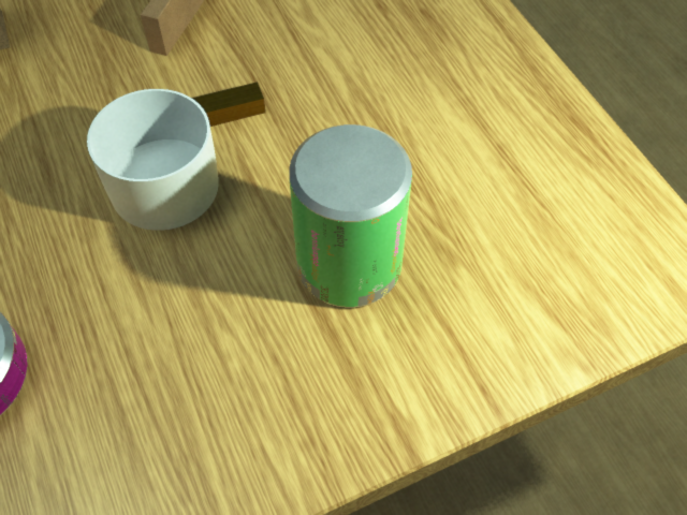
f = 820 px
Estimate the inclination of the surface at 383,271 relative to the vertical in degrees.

0

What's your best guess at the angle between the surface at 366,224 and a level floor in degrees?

89

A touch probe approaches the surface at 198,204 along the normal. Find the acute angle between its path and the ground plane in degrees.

3

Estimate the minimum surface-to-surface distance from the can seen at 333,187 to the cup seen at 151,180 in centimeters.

7.7

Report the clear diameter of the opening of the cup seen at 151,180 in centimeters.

8.1

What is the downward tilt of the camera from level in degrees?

57

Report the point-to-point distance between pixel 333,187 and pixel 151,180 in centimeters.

13.9

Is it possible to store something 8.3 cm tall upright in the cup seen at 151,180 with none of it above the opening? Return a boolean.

False

